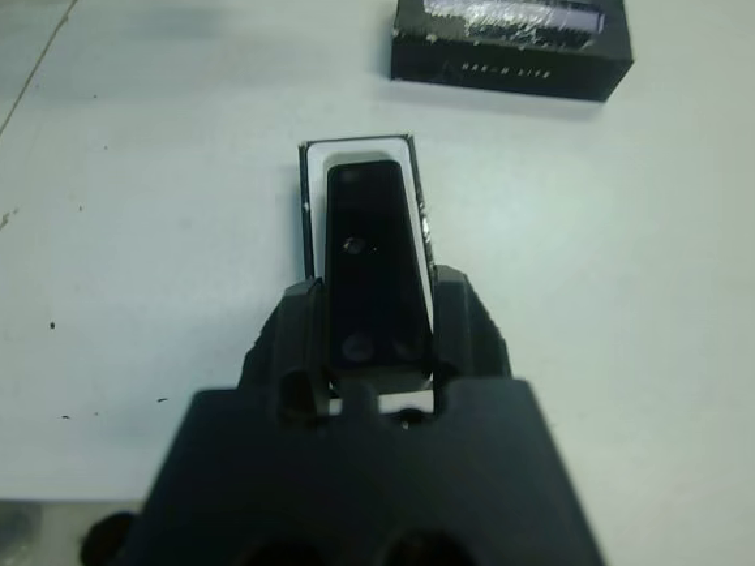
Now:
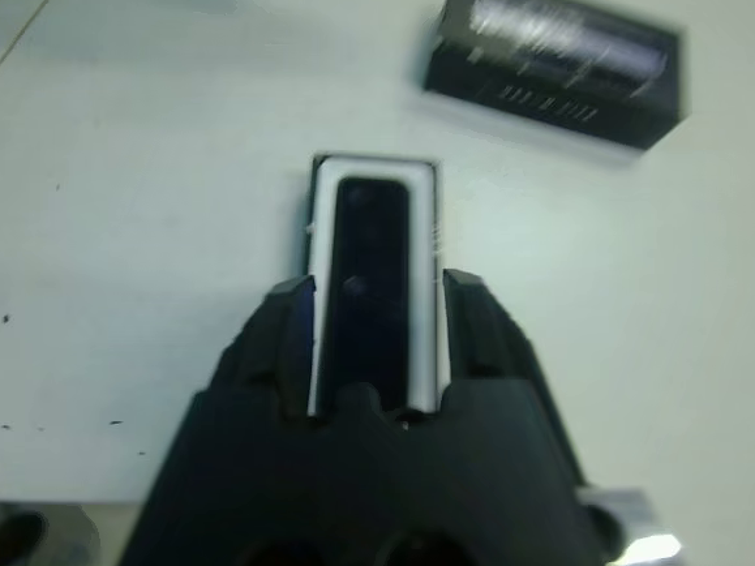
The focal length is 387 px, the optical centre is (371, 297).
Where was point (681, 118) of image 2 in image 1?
[628, 65]
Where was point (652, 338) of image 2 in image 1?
[629, 268]
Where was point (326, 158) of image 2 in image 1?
[311, 144]
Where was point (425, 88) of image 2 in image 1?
[391, 77]
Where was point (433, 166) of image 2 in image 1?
[407, 139]
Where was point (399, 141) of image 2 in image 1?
[374, 127]
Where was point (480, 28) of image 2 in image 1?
[433, 10]
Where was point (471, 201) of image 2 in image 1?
[446, 170]
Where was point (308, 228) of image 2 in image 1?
[302, 210]
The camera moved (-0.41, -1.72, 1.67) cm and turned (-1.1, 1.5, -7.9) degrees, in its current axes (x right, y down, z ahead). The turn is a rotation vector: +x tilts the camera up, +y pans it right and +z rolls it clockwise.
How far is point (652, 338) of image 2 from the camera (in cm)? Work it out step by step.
In image 1: (629, 268)
Lens distortion: small
With the camera's turn undone = (629, 268) rotated by (1.1, -1.5, 7.9) degrees = (617, 296)
Shift in y = 296 - 338 = -42 px
Pixels from centre = 296 - 297 = -1 px
Depth = (focal length * move down - pixels from centre * move ahead) / shift = (387 * (-1.72) - (-1) * 1.67) / (-42) = (-665.64 - (-1.67)) / (-42) = -663.97 / (-42) = 15.8 cm
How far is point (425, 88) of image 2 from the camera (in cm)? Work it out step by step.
In image 1: (391, 77)
Lens distortion: small
With the camera's turn undone = (391, 77) rotated by (1.1, -1.5, 7.9) degrees = (412, 72)
Shift in y = 72 - 88 = -16 px
Pixels from centre = 72 - 297 = -225 px
Depth = (focal length * move down - pixels from centre * move ahead) / shift = (387 * (-1.72) - (-225) * 1.67) / (-16) = (-665.64 - (-375.75)) / (-16) = -289.89 / (-16) = 18.1 cm
